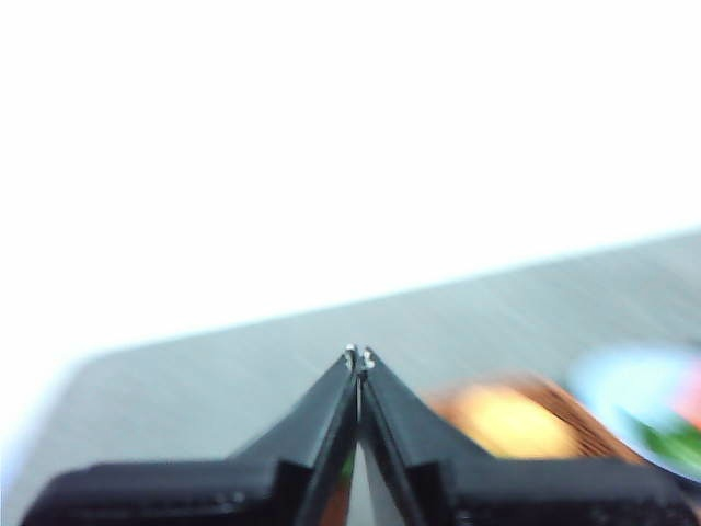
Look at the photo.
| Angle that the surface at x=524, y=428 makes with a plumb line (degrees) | 42 deg |
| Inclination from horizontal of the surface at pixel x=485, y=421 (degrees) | 54 deg |
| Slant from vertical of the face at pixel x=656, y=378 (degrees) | 86 deg |
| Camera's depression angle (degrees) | 17 deg |
